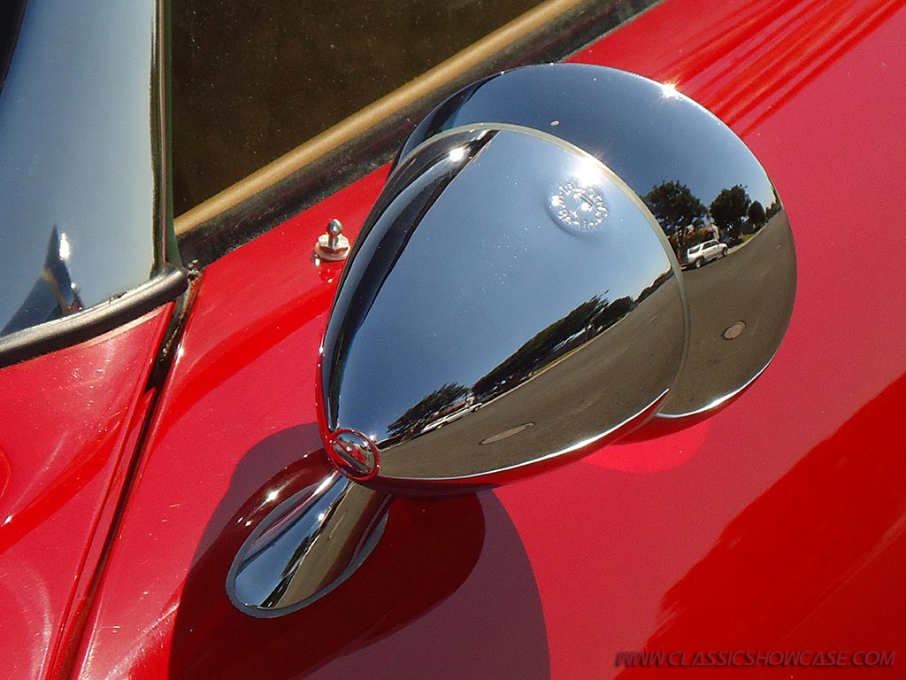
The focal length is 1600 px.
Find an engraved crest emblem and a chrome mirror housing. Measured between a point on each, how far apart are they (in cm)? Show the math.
Engraved crest emblem: at (578, 208), depth ≈ 42.7 cm
Chrome mirror housing: at (535, 296), depth ≈ 42.0 cm
Difference in the image plane ≈ 2.6 cm
Depth difference = 42.7 - 42.0 = 0.7 cm
Total distance = √(difference in the image plane² + depth difference²) = √(2.6² + 0.7²) = 2.7 cm
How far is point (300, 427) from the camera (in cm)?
54.1
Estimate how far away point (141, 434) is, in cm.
53.3
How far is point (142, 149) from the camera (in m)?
0.587
